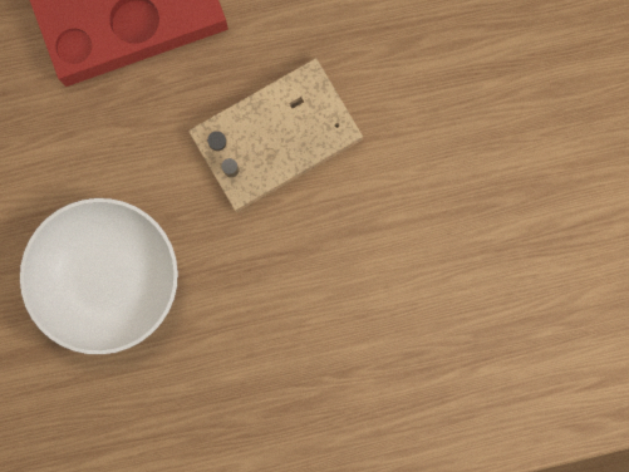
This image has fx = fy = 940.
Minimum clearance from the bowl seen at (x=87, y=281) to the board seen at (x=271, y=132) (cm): 6.2
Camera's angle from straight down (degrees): 5
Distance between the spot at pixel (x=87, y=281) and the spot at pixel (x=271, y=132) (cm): 20.6
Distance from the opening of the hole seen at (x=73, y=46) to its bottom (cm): 0.7
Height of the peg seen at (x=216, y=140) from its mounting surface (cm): 0.8
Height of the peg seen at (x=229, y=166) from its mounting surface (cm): 2.1
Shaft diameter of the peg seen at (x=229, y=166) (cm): 1.3
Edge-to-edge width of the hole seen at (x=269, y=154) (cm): 1.2
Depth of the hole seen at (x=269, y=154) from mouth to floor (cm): 0.4
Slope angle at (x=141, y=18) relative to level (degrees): 0
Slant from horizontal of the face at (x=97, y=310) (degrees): 1
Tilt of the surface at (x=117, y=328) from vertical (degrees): 54
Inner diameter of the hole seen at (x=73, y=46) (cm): 3.1
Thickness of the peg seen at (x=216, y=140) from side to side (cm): 1.6
